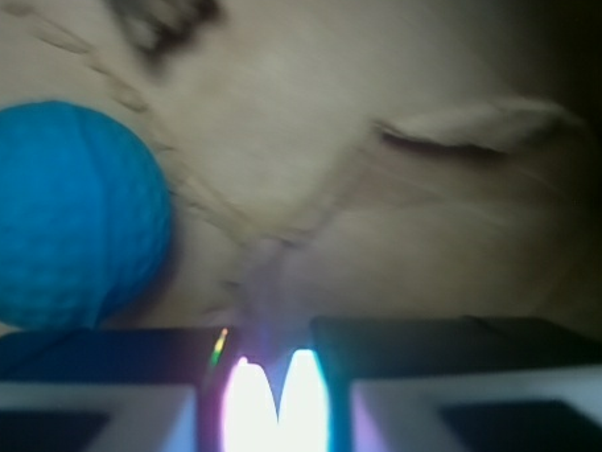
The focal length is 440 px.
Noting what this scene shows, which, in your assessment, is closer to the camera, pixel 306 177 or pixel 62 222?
pixel 62 222

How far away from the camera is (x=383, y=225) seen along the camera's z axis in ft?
0.305

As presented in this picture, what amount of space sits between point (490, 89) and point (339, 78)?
0.033 metres

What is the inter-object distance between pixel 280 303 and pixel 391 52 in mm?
60

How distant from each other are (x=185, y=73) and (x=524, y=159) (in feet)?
0.241

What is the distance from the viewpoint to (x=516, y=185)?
3.64 inches

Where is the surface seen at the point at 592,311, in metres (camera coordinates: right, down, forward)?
(0.062, 0.018, 0.095)

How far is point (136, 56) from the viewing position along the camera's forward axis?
90 millimetres

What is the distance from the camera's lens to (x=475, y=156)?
0.291 ft

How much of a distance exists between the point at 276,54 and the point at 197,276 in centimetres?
5.2

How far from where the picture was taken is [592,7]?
0.289 ft

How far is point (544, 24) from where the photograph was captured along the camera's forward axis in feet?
0.307

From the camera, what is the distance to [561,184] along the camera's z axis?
9.4 centimetres

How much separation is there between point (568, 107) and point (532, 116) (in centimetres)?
3.2

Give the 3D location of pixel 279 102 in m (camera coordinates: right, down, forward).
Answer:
(-0.005, -0.027, 0.094)

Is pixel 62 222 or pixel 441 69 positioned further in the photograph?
pixel 441 69

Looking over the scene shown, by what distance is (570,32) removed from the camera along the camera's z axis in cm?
9.2

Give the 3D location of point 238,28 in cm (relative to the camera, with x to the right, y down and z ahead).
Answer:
(-1.3, -4.3, 9.2)

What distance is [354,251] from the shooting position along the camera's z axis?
94mm

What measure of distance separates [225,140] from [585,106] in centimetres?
7.9

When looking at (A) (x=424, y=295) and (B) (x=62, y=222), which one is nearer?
(B) (x=62, y=222)
